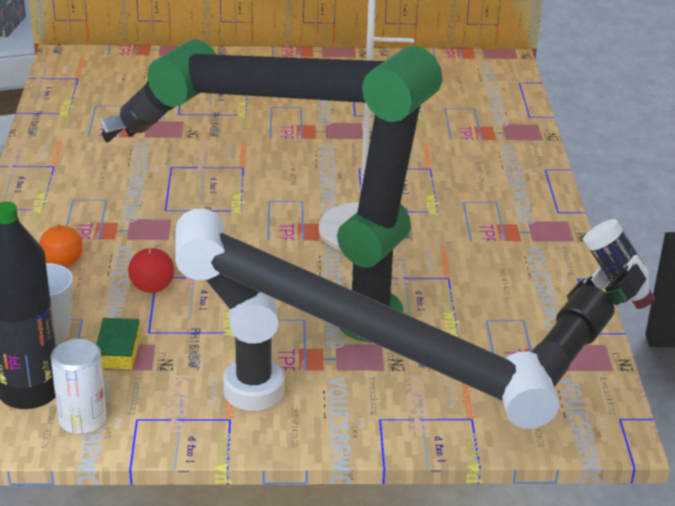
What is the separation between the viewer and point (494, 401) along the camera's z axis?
1960mm

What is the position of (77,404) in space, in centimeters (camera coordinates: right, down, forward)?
(-35.3, 20.6, 184.6)

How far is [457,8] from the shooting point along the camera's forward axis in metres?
2.847

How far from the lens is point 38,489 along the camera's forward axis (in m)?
2.687

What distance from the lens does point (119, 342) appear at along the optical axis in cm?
200.0

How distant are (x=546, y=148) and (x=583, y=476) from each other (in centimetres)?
86.7

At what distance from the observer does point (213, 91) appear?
2.022m

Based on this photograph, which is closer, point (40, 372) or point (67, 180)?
point (40, 372)

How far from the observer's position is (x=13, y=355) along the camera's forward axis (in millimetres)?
1865

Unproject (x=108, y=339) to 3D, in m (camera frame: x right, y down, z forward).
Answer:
(-0.338, 0.128, 2.006)

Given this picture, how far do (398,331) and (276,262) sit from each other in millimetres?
185

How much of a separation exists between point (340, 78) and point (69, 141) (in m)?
0.838

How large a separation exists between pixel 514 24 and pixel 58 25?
3.138ft

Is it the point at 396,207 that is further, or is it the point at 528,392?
the point at 396,207

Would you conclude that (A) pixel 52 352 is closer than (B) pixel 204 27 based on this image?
Yes

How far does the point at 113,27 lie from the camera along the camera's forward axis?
284.9cm

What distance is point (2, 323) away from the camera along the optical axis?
183.6 centimetres

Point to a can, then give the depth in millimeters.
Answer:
(78, 386), 1829 millimeters
